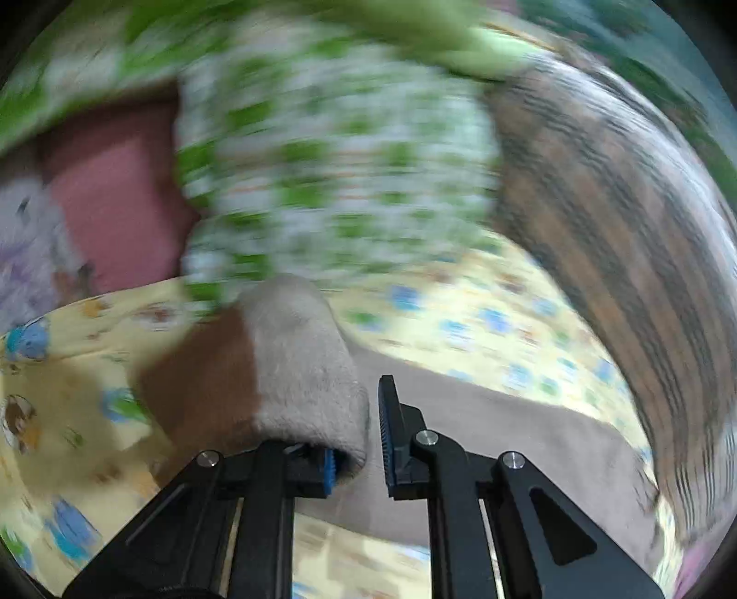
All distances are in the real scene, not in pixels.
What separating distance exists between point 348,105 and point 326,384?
0.155 meters

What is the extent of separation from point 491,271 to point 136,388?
370 millimetres

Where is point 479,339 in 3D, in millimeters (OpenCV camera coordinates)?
(117, 29, 267)

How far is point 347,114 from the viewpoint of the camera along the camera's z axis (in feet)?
0.466

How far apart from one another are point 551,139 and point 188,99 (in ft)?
1.290

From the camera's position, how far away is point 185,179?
0.133m

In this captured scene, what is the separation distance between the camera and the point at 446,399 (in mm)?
216

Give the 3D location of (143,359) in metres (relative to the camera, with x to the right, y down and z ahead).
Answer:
(-0.124, 0.027, 0.124)

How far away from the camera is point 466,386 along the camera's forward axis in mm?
233

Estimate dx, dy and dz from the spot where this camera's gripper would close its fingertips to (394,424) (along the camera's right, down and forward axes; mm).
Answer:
(10, 1, -46)

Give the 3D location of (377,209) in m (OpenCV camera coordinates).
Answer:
(0.011, -0.072, 0.194)

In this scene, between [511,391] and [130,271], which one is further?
[511,391]

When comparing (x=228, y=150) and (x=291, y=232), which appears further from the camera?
(x=291, y=232)

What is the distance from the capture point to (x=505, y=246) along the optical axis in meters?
0.339

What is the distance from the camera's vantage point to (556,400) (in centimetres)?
25.0

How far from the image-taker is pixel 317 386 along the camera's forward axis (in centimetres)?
9.1

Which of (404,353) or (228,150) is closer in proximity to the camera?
(228,150)

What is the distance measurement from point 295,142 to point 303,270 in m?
0.086

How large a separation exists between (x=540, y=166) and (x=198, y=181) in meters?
0.382

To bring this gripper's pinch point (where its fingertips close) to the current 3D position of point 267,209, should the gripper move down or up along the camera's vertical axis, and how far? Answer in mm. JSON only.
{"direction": "up", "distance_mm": 95}

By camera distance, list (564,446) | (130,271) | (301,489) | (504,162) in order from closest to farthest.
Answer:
(301,489), (130,271), (564,446), (504,162)

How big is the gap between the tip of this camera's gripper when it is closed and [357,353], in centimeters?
7.6

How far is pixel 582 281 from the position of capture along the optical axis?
302mm

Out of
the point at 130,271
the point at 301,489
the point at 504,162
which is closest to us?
the point at 301,489

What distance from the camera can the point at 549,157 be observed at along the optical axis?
27.3 cm

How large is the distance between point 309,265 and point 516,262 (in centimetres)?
27.4

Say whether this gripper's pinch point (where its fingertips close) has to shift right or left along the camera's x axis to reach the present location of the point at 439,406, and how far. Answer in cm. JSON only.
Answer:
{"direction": "right", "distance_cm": 6.0}
